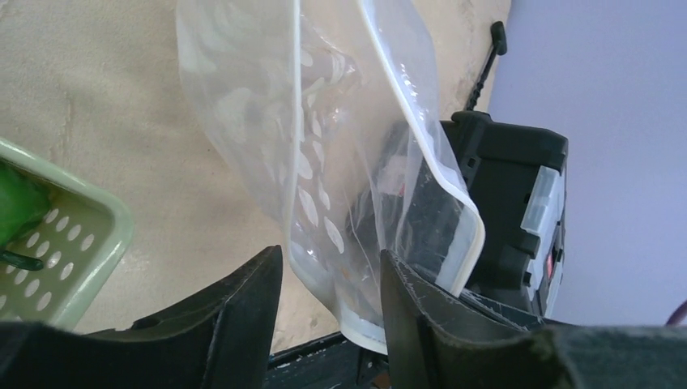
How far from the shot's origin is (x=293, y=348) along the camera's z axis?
0.405 m

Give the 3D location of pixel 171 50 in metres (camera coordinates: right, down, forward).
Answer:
(-0.122, -0.100, 0.238)

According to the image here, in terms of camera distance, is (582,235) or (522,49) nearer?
(582,235)

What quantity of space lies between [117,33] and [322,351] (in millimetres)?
394

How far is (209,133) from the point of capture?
0.864 ft

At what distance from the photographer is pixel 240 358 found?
0.087 metres

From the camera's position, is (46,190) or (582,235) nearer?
(46,190)

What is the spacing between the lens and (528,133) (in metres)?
0.370

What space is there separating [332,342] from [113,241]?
14.21 inches

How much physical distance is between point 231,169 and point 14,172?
0.515 ft

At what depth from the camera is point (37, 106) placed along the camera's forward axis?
190 millimetres

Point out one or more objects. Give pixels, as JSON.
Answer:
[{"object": "bag", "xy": [356, 267]}]

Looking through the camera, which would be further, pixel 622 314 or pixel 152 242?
pixel 622 314

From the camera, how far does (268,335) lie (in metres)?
0.120

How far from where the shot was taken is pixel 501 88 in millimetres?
813

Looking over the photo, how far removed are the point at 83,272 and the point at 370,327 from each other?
0.131m

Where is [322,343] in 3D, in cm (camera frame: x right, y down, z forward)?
(-3.3, 18.8, 44.5)

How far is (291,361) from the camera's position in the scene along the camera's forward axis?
0.403 m
